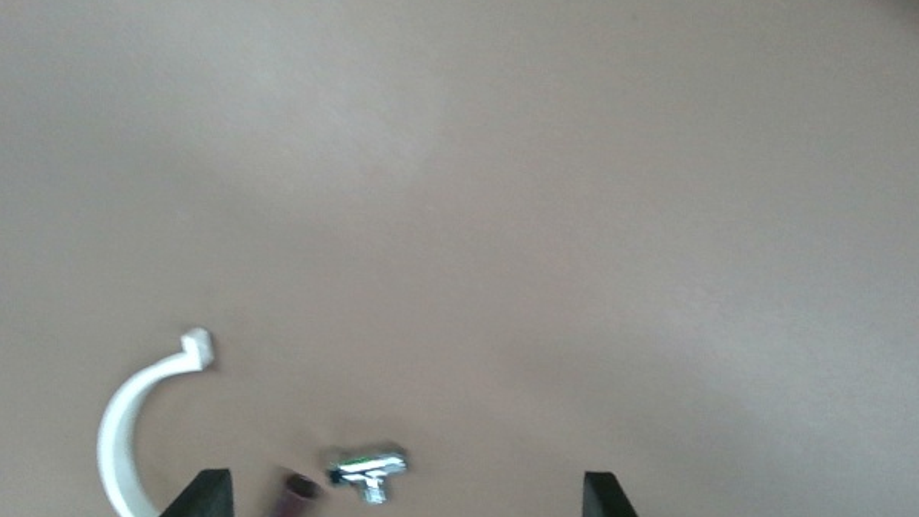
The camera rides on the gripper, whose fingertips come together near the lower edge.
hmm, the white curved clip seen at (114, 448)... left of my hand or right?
left
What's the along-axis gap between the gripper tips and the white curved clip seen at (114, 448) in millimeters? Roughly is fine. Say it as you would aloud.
two hundred ninety-five millimetres
